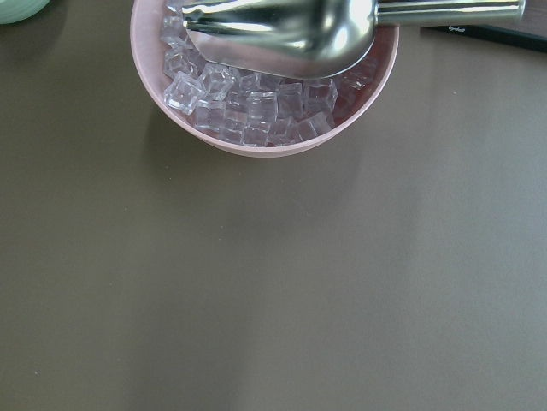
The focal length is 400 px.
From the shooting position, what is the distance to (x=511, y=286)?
35.0cm

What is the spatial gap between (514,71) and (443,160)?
120 millimetres

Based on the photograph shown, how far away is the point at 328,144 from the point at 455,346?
0.210m

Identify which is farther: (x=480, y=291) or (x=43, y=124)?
(x=43, y=124)

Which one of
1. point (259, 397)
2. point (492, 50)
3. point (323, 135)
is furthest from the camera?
point (492, 50)

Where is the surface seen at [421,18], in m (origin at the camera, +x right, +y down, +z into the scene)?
(0.109, -0.138, 0.293)

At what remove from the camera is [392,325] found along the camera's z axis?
34.4 centimetres

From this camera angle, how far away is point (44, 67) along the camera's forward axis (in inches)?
15.35

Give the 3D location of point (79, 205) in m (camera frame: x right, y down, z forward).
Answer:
(-0.179, 0.001, 0.364)

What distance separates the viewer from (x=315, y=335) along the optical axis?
1.124ft

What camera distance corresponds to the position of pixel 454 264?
1.161ft

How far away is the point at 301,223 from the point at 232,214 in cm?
6.3

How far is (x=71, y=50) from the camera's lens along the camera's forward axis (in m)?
0.393

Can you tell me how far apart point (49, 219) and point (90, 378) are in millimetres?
145

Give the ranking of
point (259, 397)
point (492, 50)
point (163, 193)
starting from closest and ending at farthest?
point (259, 397) < point (163, 193) < point (492, 50)

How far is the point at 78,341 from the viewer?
0.341 metres

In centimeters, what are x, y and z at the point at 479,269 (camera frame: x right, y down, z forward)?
(18.3, 5.8, 35.3)

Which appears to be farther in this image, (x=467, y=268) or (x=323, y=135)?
(x=467, y=268)

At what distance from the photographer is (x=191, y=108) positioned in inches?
12.34

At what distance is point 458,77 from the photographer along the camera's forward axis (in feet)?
1.271

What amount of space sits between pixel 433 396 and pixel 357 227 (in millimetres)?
155

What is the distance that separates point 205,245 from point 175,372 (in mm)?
110
